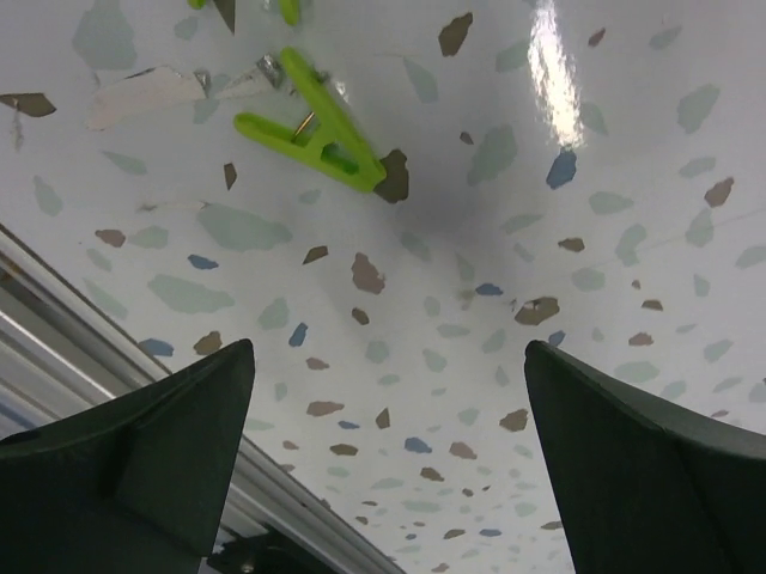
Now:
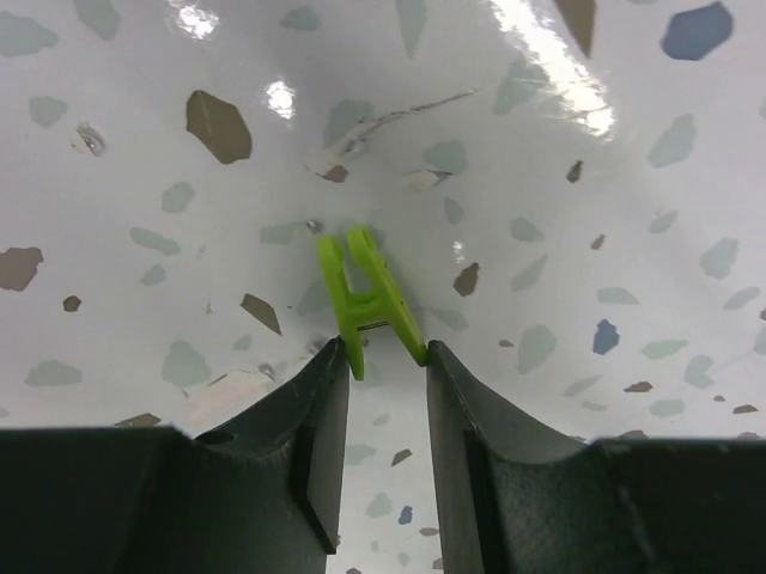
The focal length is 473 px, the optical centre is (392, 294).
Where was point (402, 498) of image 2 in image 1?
[302, 311]
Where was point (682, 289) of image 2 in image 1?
[651, 134]
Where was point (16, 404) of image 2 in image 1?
out of view
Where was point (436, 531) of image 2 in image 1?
[323, 366]
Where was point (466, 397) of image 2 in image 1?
on the gripper
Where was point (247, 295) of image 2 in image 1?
out of view
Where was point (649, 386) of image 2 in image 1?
[581, 246]
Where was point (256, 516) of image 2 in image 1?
on the gripper
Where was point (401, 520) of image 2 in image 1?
[292, 341]
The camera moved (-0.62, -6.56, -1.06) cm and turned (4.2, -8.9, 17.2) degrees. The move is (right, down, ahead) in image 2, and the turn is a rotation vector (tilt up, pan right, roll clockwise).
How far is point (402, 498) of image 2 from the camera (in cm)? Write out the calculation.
Match in image 1: (302, 311)
Lens distortion: small
Corrected for the turn = (302, 311) rotated by (-4.2, 8.9, -17.2) degrees = (389, 360)
Parallax in y = 360 - 498 = -138 px
Pixels from centre = 360 - 294 = 66 px
Depth = (focal length * move down - pixels from centre * move ahead) / parallax = (473 * (-6.56) - 66 * (-1.06)) / (-138) = (-3102.88 - (-69.96)) / (-138) = -3032.92 / (-138) = 22.0 cm
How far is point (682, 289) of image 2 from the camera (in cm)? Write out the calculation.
Match in image 1: (651, 134)
Lens distortion: small
Corrected for the turn = (651, 134) rotated by (-4.2, 8.9, -17.2) degrees = (685, 74)
Parallax in y = 74 - 289 = -215 px
Pixels from centre = 74 - 294 = -220 px
Depth = (focal length * move down - pixels from centre * move ahead) / parallax = (473 * (-6.56) - (-220) * (-1.06)) / (-215) = (-3102.88 - 233.2) / (-215) = -3336.08 / (-215) = 15.5 cm
